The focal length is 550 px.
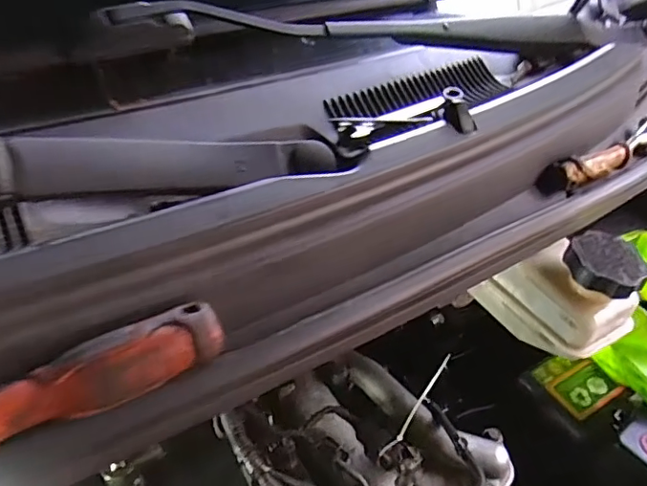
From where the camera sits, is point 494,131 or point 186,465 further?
point 186,465

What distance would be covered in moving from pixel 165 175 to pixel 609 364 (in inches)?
17.98

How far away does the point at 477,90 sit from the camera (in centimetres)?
48.8

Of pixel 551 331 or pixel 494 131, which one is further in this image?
pixel 551 331

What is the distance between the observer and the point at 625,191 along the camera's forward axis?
1.508 ft

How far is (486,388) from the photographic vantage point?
717 millimetres

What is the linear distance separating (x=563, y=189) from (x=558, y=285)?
7.8 centimetres

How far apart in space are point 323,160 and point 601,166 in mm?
233

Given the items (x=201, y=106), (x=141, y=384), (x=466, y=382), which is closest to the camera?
(x=141, y=384)

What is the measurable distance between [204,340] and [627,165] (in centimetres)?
39.9

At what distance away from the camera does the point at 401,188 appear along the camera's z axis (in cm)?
34.9

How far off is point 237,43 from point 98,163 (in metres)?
0.154

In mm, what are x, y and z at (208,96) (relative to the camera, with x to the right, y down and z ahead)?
(-80, -102, 384)

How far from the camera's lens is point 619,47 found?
53.0cm

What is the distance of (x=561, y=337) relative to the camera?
440 mm

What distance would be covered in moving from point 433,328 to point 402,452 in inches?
10.08

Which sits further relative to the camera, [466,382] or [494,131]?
[466,382]

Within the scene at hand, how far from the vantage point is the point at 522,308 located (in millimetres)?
467

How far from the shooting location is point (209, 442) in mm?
492

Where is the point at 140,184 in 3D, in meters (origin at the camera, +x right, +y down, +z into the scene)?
(-0.109, -0.035, 0.329)

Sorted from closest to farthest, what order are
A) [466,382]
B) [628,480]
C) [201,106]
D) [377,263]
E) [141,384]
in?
[141,384] → [377,263] → [201,106] → [628,480] → [466,382]

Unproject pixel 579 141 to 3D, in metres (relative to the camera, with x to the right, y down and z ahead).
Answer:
(0.226, -0.090, 0.477)

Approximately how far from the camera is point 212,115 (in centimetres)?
38.4
